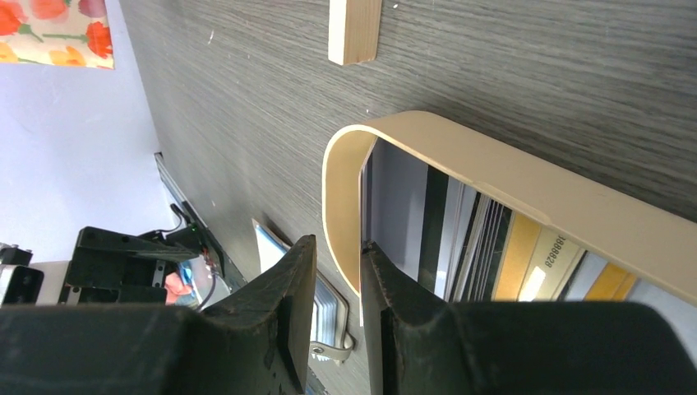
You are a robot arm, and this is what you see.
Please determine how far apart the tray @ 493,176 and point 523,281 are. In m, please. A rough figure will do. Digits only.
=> 0.05
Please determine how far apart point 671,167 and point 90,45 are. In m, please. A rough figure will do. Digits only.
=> 0.46
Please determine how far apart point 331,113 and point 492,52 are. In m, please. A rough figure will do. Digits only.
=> 0.12
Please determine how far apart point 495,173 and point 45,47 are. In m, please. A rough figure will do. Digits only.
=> 0.42
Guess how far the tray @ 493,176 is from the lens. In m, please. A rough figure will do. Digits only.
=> 0.12
